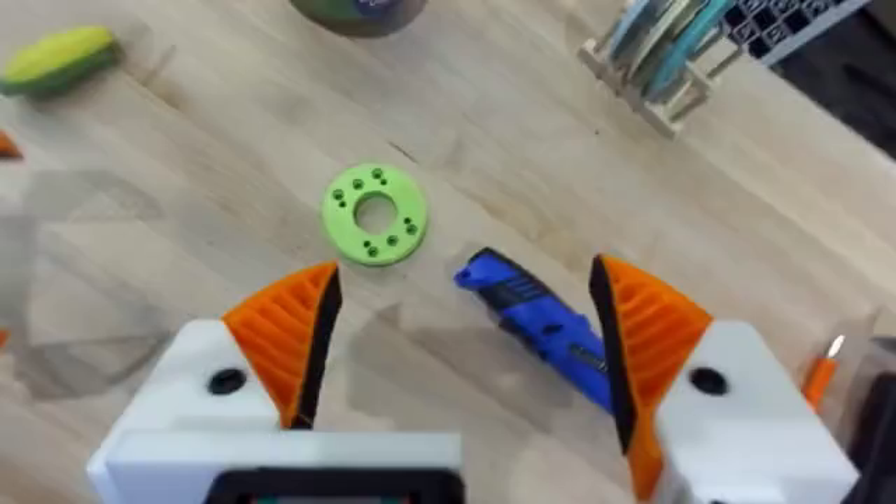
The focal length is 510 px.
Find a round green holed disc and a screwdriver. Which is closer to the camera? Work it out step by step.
Round green holed disc: pixel (368, 181), depth ≈ 44.0 cm
Screwdriver: pixel (819, 377), depth ≈ 48.7 cm
Depths: 44.0 < 48.7
Closer: round green holed disc
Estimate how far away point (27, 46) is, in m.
0.431
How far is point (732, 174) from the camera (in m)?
0.520
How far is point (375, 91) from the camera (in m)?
0.473
